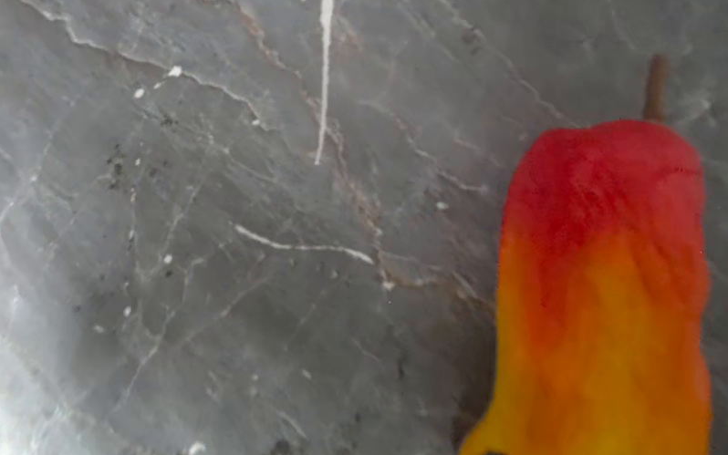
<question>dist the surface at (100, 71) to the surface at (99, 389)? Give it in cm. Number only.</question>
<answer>6.9</answer>
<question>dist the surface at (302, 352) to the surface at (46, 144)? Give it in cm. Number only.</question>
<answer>7.4</answer>
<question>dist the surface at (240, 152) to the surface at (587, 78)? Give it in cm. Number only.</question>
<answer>8.2</answer>
